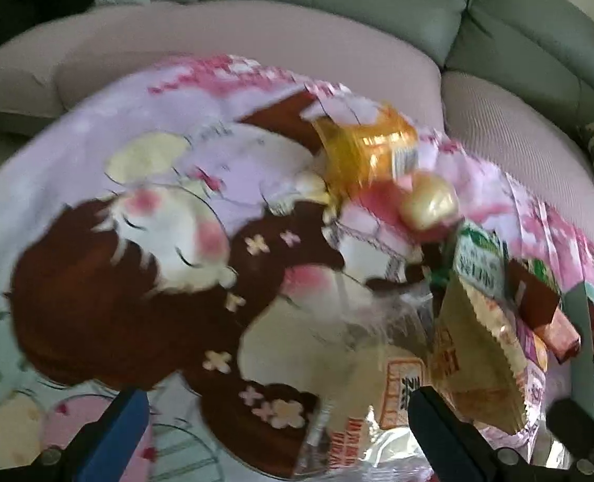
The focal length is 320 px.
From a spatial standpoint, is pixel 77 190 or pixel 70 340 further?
pixel 77 190

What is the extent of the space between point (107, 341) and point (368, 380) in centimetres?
13.1

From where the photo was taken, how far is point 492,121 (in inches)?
18.55

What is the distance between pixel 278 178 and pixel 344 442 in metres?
0.18

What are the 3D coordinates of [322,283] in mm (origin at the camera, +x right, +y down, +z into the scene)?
(15, 25, 191)

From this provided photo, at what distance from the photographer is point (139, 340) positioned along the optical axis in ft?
0.48

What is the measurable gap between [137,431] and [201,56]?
1.445ft

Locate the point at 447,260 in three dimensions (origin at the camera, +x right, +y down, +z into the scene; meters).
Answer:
(0.105, 0.010, 0.208)

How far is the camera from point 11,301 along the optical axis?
0.14 meters

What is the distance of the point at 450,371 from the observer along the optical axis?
0.12 metres

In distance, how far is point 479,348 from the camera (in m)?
0.10

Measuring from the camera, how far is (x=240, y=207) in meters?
0.21

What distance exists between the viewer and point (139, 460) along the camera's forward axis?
0.361ft

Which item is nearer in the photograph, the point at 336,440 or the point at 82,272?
the point at 336,440

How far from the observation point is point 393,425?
0.11 m

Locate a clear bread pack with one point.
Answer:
[366, 411]

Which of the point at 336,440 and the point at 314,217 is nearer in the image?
the point at 336,440

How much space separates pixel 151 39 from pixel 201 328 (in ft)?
1.89
